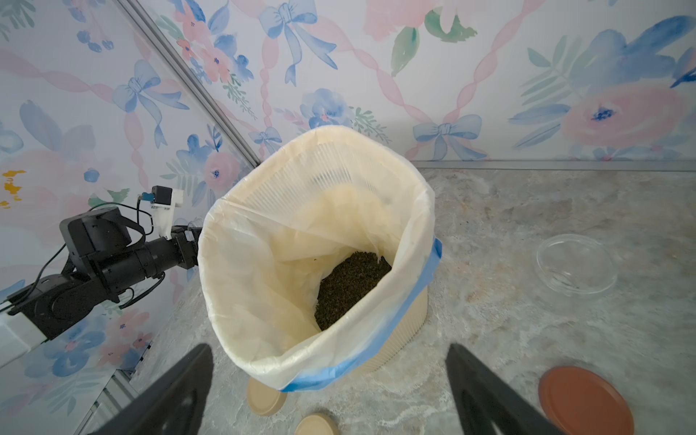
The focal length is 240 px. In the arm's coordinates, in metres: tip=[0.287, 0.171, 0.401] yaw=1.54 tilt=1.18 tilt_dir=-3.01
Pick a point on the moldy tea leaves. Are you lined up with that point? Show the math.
Moldy tea leaves: pixel (350, 286)
Spot straight below the gripper: (425, 411)
Offset right in the image: about -0.099 m
Offset up in the image: about 0.185 m
Image right, in the arm's axes = (cos(yaw), sin(yaw)) = (cos(1.54), sin(1.54)) = (0.031, 1.000)
Image up, in the arm's axes = (-sin(yaw), cos(yaw)) = (-1.000, 0.031)
Move = offset right * image right + offset up * image up = -0.099 * (0.031, 1.000) + 0.185 * (-1.000, 0.031) = (-0.188, -0.093) m
New position = tip + move = (0.287, 0.171) + (-0.188, -0.093) = (0.099, 0.078) m
Length of the move = sqrt((-0.188)^2 + (-0.093)^2) = 0.210 m
Lined up (within 0.02 m)? 0.210 >= 0.02, so no
